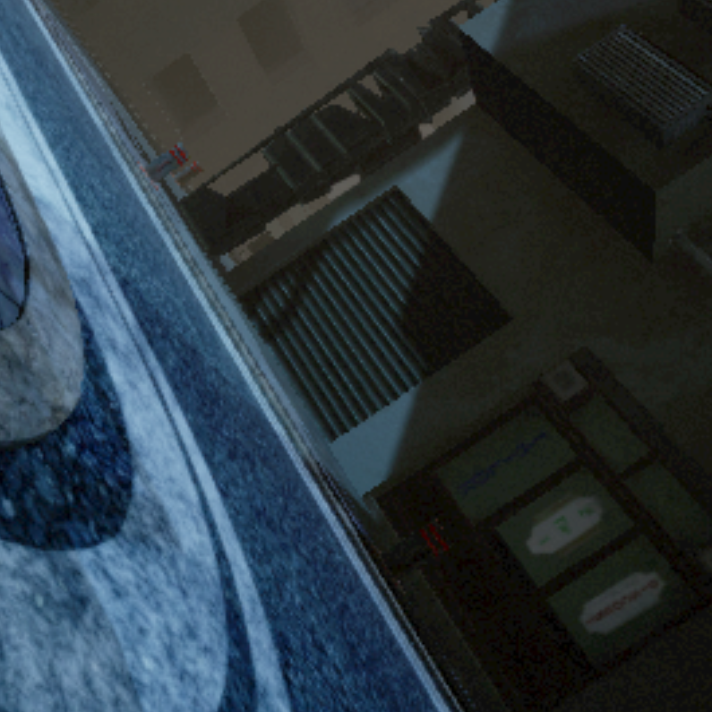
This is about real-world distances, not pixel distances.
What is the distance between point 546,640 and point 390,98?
21.6 ft

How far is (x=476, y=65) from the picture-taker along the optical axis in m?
10.3

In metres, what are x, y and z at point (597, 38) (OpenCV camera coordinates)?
(2.57, -3.45, 9.44)

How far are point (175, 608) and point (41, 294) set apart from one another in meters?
1.02

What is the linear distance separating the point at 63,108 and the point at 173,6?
15.0 meters

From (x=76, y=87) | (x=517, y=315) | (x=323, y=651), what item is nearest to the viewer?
(x=323, y=651)

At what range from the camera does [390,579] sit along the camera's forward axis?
7.42 m

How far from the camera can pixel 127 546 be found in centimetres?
225

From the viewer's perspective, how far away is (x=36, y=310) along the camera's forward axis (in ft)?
8.13

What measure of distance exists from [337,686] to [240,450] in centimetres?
140

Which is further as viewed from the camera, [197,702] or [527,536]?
[527,536]

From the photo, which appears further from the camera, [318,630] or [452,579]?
[452,579]

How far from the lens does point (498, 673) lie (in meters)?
9.38

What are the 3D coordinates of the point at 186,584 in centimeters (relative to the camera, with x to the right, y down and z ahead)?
(-48, 60, 249)

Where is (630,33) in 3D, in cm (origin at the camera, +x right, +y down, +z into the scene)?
(274, -331, 894)

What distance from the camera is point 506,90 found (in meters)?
10.1

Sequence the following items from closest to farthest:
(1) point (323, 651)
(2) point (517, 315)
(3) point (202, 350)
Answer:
(1) point (323, 651)
(3) point (202, 350)
(2) point (517, 315)

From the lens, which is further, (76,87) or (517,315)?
(517,315)

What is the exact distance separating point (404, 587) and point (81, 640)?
21.9ft

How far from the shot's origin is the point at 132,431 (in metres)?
2.88

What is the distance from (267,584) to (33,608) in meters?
1.90

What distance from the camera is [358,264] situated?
1095 centimetres

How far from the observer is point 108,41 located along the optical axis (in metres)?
19.4
